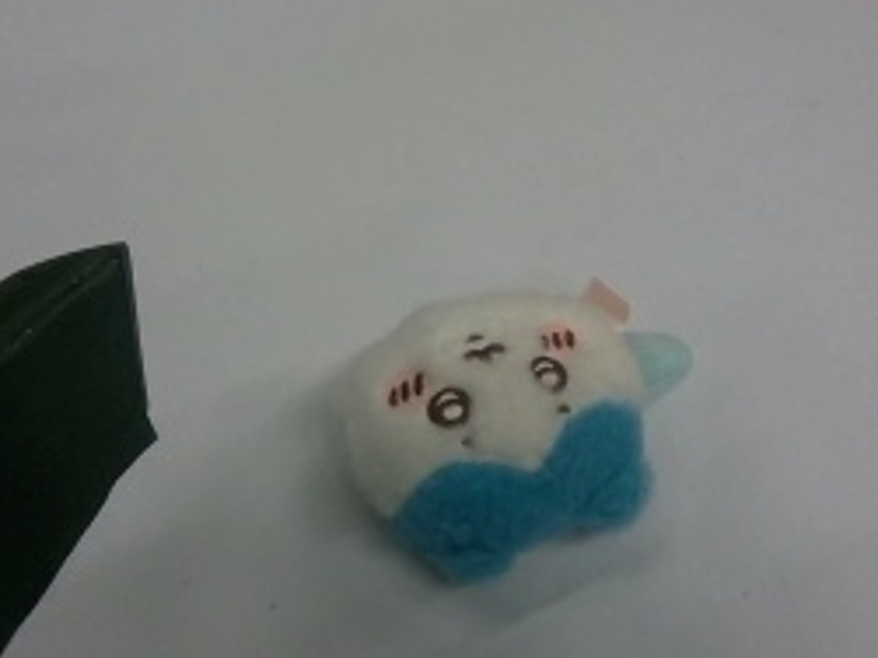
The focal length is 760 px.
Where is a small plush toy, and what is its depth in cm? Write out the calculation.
Location: (498, 393)
Endpoints: (353, 459), (636, 412)
Span in pixels = √((636 − 353)² + (459 − 412)²) = 287 px
Physical span ≈ 5.7 cm
Distance from the camera = focal length × physical span / span in pixels = 760 × 5.7 / 287 = 15.1 cm
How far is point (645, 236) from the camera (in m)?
0.221
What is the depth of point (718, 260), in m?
0.216
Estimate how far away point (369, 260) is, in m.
0.211
